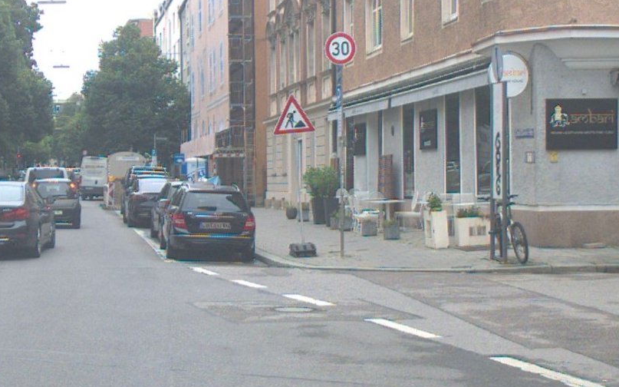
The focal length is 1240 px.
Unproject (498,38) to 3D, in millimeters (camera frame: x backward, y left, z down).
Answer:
(-24071, -3582, -2802)

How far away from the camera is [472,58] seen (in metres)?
27.0

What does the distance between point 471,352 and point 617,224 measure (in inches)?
530

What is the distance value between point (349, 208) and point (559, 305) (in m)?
23.1

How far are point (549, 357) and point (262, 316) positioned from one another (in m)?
3.72

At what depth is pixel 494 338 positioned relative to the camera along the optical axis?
40.7ft

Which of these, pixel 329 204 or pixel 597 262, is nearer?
pixel 597 262

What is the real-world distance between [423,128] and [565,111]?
804cm

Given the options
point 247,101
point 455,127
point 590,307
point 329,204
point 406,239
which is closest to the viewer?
point 590,307

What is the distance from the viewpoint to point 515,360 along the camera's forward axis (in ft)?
36.1

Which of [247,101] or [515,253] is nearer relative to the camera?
[515,253]

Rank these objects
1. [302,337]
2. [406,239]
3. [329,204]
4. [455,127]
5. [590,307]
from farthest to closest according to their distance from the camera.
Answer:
[329,204], [455,127], [406,239], [590,307], [302,337]

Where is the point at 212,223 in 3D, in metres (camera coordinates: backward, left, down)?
(-23.90, 1.87, 0.55)

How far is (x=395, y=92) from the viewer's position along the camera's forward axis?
33.3 meters

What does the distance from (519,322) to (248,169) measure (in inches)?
1971

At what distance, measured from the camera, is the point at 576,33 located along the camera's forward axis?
23317 mm

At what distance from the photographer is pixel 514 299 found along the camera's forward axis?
15750 mm

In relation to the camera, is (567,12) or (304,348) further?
(567,12)

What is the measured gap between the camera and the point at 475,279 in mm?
18623

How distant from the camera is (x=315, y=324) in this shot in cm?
1321

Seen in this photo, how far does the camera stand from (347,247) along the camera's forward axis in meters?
25.8

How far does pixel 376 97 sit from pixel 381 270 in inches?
620

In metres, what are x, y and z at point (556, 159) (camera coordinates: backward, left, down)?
(-23.90, -4.61, -0.61)
